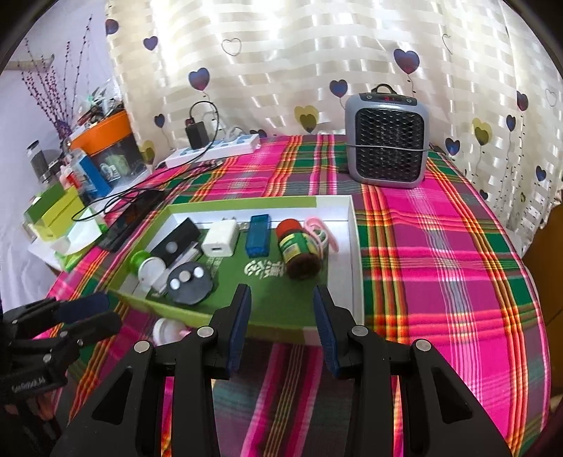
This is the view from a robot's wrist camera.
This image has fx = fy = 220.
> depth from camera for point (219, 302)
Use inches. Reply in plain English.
7.3 inches, roughly.
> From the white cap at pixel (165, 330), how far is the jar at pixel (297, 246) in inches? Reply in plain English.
The distance is about 5.1 inches.
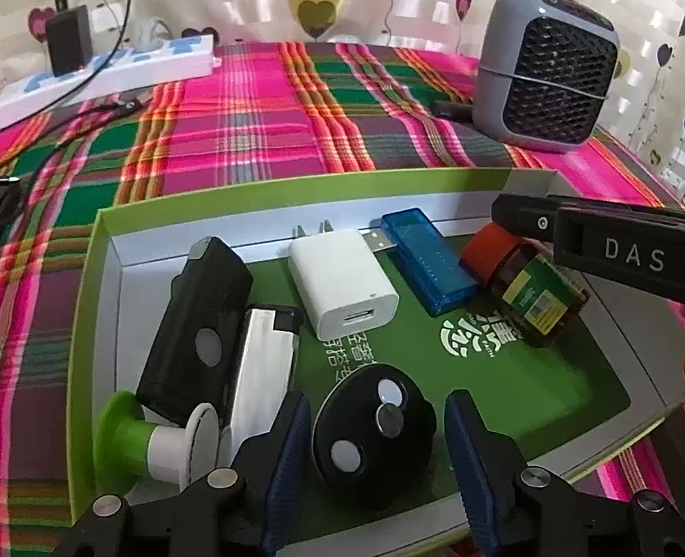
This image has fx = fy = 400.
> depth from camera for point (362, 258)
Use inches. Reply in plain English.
6.2 inches, roughly.
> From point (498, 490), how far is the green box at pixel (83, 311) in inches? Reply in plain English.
The distance is about 5.3 inches.
